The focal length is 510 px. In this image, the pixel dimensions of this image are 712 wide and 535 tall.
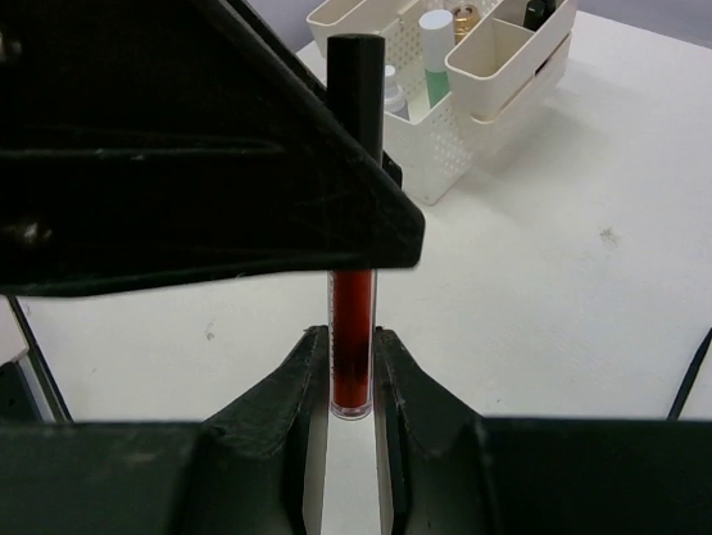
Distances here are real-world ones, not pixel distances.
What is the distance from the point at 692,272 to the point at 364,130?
0.372m

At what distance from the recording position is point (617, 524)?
3.0 cm

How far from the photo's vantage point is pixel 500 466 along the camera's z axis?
0.032 metres

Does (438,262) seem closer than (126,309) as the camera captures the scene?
Yes

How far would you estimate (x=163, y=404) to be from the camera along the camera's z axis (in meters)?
0.427

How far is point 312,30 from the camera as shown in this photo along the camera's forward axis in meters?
0.472

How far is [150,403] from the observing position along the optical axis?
43.1cm

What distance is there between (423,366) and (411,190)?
17.2 cm

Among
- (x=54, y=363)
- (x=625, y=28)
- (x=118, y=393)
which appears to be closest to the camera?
(x=118, y=393)

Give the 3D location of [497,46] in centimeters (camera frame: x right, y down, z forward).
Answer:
(11.5, -17.9, 41.0)

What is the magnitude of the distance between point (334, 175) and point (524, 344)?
0.329m

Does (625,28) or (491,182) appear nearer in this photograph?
(491,182)

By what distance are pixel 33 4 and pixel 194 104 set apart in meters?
0.026

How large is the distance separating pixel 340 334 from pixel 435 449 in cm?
9.6

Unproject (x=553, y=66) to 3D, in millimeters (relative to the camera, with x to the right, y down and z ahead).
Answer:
(170, -173, 433)

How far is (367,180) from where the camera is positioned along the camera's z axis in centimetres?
9.4

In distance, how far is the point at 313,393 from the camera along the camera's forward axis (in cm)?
9.6

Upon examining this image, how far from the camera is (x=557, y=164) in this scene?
47.4 cm

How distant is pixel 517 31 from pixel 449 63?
60 mm

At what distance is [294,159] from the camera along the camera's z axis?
90mm

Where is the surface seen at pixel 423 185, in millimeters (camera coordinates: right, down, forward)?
(62, -75, 460)

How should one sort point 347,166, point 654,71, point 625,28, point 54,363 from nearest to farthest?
point 347,166, point 54,363, point 654,71, point 625,28

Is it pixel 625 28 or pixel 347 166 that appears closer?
pixel 347 166
